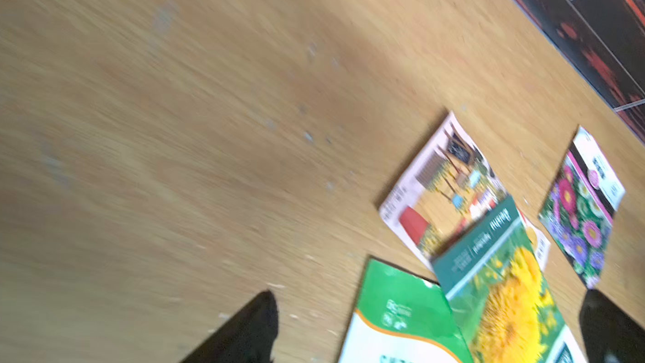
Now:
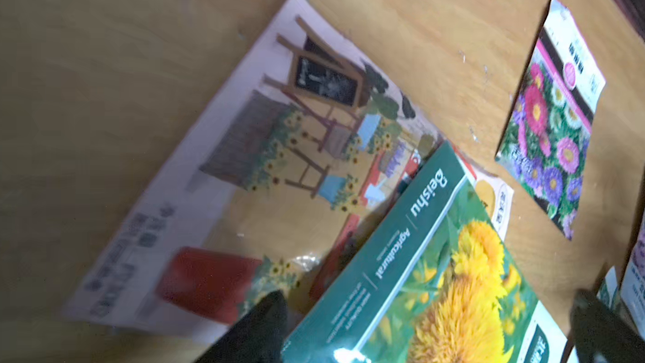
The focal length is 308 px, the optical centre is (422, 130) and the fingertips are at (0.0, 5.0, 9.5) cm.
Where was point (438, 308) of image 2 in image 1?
[501, 288]
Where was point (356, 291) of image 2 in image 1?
[463, 252]
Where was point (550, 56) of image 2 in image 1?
[578, 163]
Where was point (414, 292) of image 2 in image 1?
[490, 269]
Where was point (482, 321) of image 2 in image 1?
[526, 313]
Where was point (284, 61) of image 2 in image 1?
[444, 140]
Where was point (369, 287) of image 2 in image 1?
[469, 254]
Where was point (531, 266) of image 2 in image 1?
[561, 300]
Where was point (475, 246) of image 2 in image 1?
[523, 263]
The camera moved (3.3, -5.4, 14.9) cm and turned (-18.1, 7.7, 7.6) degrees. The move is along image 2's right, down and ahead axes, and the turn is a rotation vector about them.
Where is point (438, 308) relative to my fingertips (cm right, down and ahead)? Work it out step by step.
Match in image 1: (501, 288)
Lens distortion: small
With the camera's turn undone = (501, 288) rotated by (18.1, -7.7, -7.6) degrees = (464, 169)
Disparity in y = 169 - 308 = -139 px
Pixels from centre = 169 - 130 = 39 px
Depth = (focal length * move down - pixels from centre * move ahead) / disparity = (308 * (-5.4) - 39 * 14.9) / (-139) = (-1663.2 - 581.1) / (-139) = -2244.3 / (-139) = 16.1 cm
Right of the camera ≈ 0.8 cm
Down from the camera ≈ 8.7 cm
Offset = (right, down, depth) - fingertips = (0.8, 8.7, 16.1) - (0.0, 5.0, 9.5) = (0.8, 3.7, 6.6) cm
Between the fingers? no
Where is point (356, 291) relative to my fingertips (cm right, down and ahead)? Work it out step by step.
Match in image 1: (463, 252)
Lens distortion: small
With the camera's turn undone = (463, 252) rotated by (18.1, -7.7, -7.6) degrees = (428, 145)
Disparity in y = 145 - 291 = -146 px
Pixels from centre = 145 - 130 = 15 px
Depth = (focal length * move down - pixels from centre * move ahead) / disparity = (308 * (-5.4) - 15 * 14.9) / (-146) = (-1663.2 - 223.5) / (-146) = -1886.7 / (-146) = 12.9 cm
Right of the camera ≈ -2.8 cm
Down from the camera ≈ 6.3 cm
Offset = (right, down, depth) - fingertips = (-2.8, 6.3, 12.9) - (0.0, 5.0, 9.5) = (-2.8, 1.3, 3.4) cm
Between the fingers? no
